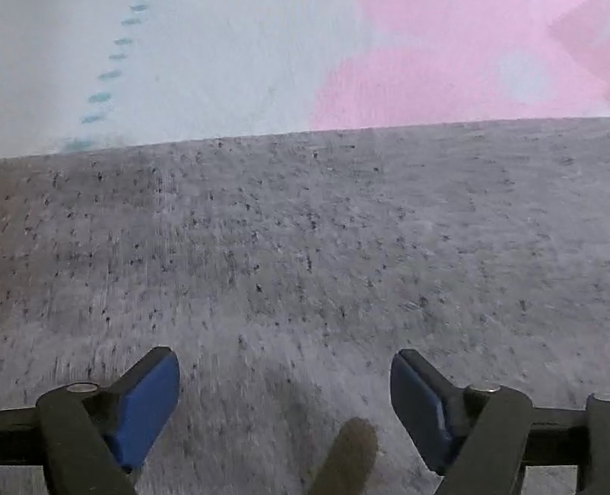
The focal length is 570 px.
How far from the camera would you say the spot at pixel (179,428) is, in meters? 0.178 meters
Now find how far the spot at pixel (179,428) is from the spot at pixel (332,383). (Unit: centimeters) 5.3 centimeters
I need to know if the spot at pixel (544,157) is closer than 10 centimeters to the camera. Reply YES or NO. NO
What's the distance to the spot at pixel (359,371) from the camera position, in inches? 7.6 inches
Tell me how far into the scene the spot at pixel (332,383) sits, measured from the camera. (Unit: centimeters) 18.9 centimeters
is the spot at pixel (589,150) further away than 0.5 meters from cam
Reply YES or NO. NO
